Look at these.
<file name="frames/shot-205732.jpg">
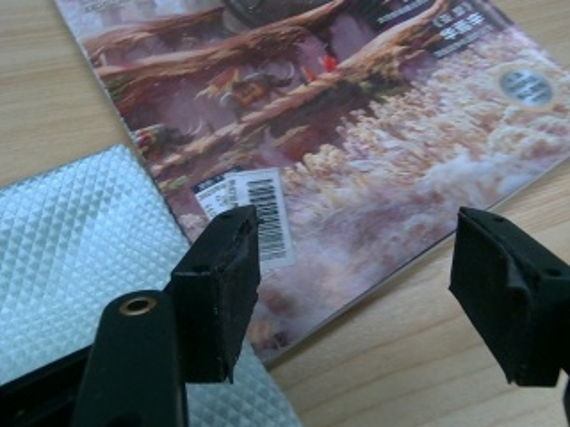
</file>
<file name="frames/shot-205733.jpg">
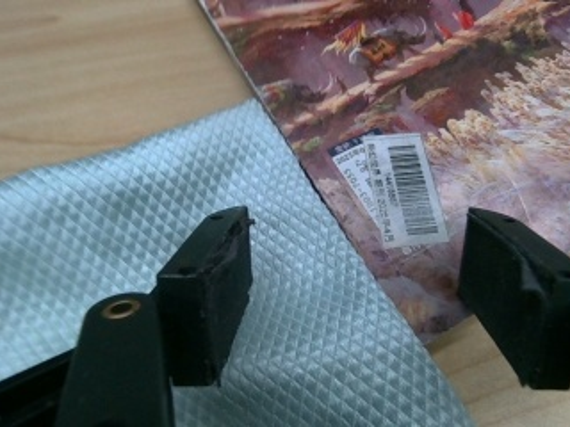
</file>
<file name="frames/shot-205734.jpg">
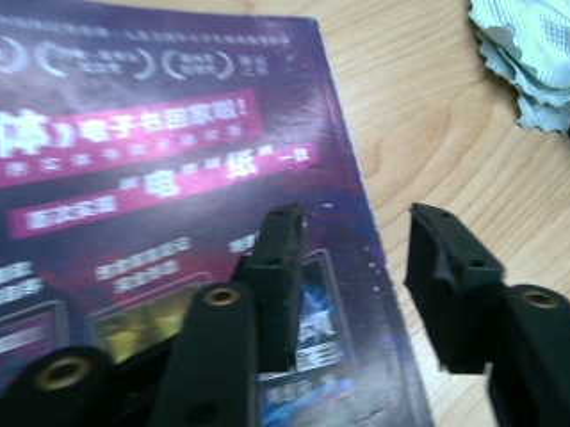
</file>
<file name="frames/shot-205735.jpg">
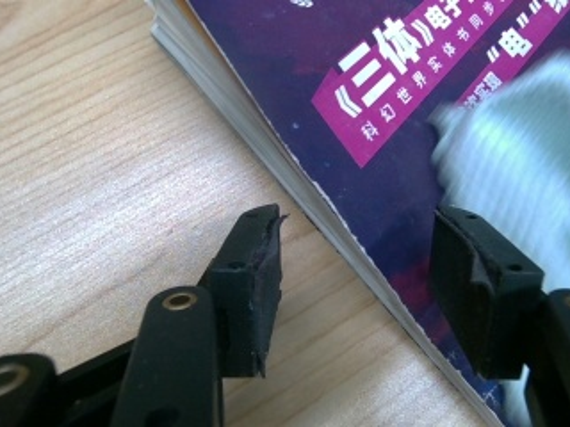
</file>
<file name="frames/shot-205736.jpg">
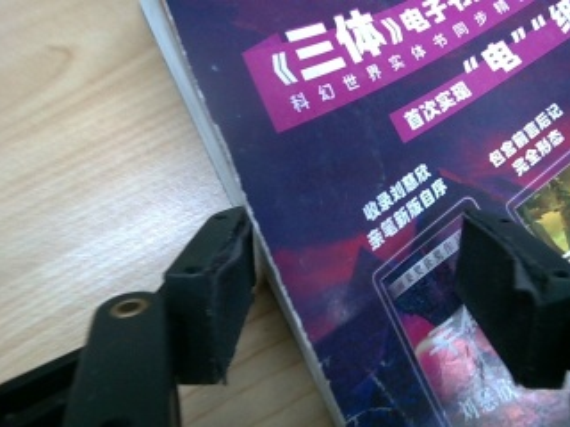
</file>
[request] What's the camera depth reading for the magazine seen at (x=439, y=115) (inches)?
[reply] 4.2
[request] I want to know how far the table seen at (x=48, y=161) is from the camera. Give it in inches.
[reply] 4.9
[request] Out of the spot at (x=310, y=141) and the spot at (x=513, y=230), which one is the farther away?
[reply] spot at (x=310, y=141)
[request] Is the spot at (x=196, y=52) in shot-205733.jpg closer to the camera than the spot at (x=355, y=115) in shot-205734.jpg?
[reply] Yes.
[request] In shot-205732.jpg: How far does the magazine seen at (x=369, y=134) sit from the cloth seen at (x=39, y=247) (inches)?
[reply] 5.0
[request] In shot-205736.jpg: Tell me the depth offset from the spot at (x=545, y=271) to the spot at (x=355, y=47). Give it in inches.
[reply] 1.9
